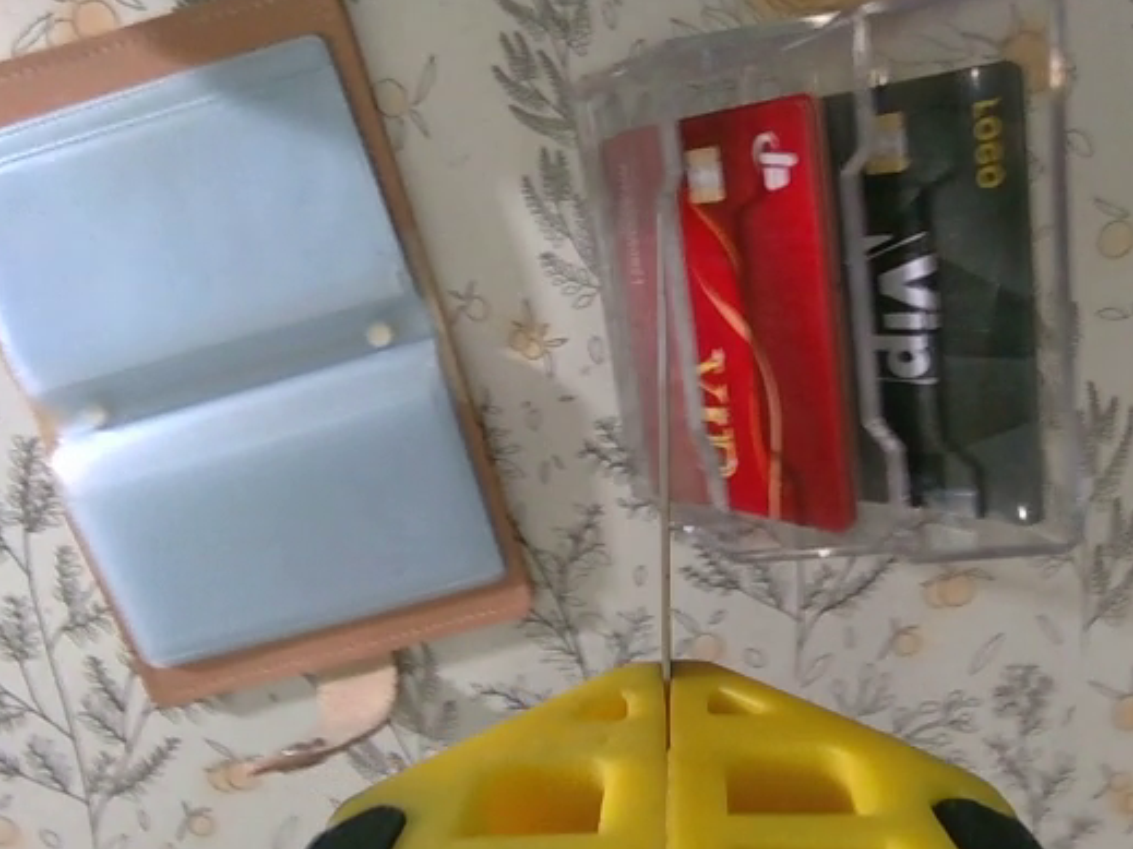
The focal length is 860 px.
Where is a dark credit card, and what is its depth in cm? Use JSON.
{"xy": [946, 214], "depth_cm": 15.7}
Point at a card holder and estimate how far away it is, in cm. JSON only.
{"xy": [191, 258], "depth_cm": 19.2}
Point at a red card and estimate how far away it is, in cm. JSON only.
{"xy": [758, 188], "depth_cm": 16.6}
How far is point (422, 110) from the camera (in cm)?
19.7
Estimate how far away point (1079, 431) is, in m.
0.22
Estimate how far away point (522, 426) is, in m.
0.21
